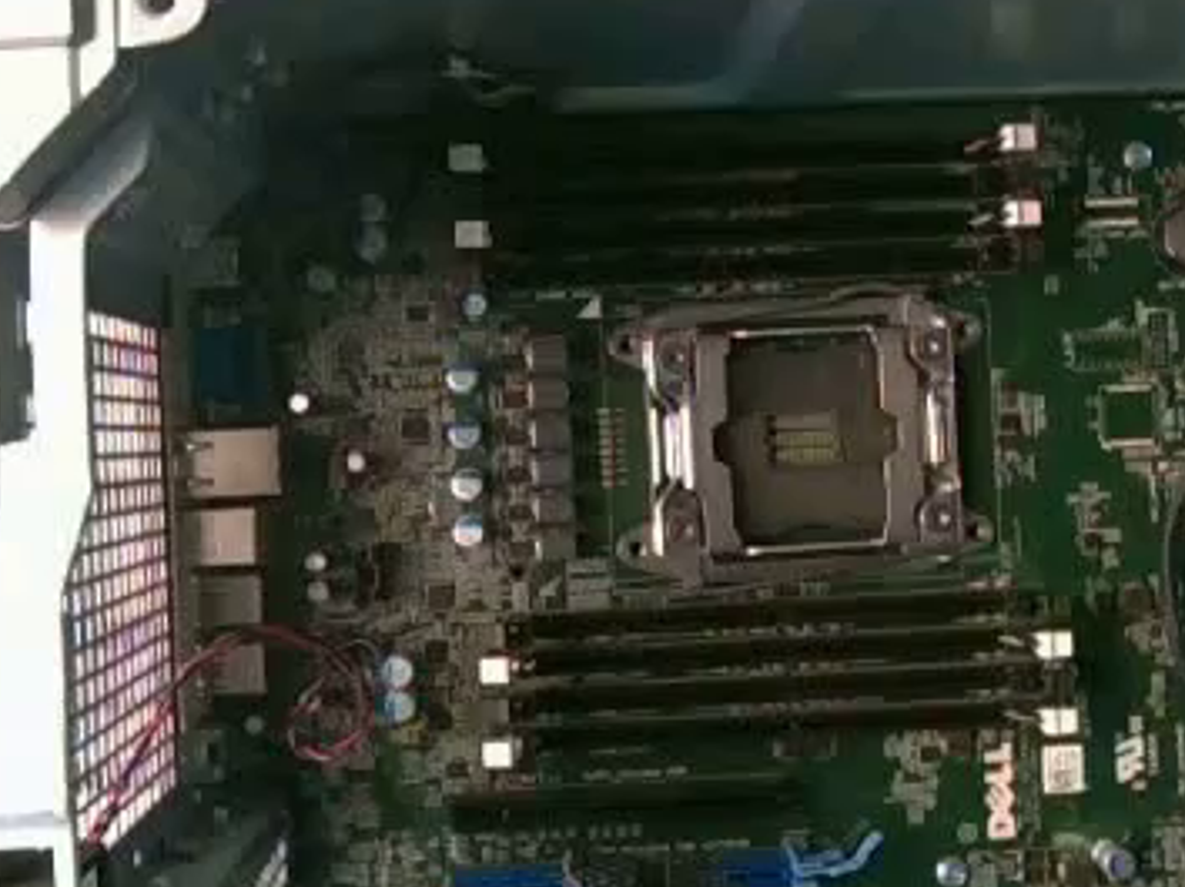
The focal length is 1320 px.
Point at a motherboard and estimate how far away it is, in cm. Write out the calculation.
Position in the image: (734, 450)
Endpoints: (202, 597), (1156, 597)
Size in pixels = 1156 - 202 = 954 px
True size ~ 25.8 cm
Depth = focal length * true size / size in pixels = 1320 * 25.8 / 954 = 35.7 cm
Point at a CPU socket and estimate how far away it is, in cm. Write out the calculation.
Position in the image: (801, 416)
Endpoints: (652, 449), (955, 422)
Size in pixels = sqrt((955 - 652)**2 + (449 - 422)**2) = 304 px
True size ~ 8.3 cm
Depth = focal length * true size / size in pixels = 1320 * 8.3 / 304 = 36.0 cm
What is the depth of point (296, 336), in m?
0.359
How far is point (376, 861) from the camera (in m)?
0.356
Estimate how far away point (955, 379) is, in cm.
36.4
